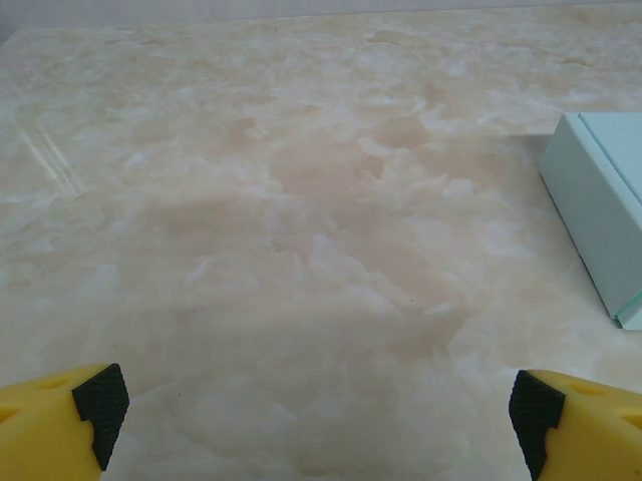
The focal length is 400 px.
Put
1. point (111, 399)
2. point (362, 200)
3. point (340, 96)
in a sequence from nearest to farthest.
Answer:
point (111, 399) < point (362, 200) < point (340, 96)

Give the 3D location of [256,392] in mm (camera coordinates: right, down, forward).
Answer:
(-24, 61, 160)

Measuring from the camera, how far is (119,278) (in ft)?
0.65

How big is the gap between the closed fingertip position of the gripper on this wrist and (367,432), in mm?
70

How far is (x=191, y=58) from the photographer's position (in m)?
0.34

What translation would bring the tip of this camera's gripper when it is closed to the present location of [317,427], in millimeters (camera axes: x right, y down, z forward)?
(0, 36, 58)

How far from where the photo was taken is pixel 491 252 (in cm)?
20.2

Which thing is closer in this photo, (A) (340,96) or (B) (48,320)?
(B) (48,320)

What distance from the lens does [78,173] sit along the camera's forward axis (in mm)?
250

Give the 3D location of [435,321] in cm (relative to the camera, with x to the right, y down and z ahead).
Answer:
(5.5, 3.5, 17.8)

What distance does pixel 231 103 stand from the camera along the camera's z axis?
294 mm

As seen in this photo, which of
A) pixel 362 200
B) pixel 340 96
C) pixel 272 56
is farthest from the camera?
pixel 272 56

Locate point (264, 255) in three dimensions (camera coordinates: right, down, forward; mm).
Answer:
(-26, 6, 205)

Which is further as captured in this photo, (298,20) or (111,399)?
(298,20)

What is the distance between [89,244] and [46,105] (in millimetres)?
164

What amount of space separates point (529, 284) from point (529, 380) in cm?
11.8

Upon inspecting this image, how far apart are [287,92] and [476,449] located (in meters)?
0.26

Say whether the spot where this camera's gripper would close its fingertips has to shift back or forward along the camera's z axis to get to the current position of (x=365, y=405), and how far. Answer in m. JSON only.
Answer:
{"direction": "forward", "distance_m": 0.062}

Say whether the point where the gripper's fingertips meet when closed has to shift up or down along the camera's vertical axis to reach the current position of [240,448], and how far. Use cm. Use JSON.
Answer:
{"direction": "down", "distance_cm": 4.3}

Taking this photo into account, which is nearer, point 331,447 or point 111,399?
point 111,399

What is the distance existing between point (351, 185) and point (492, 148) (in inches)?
3.85

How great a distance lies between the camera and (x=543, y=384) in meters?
0.08

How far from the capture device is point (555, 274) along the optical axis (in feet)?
0.63

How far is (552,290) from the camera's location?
7.34 inches

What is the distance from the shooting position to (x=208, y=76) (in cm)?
32.1

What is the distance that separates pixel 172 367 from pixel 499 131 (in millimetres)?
245

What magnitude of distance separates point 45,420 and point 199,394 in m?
0.10
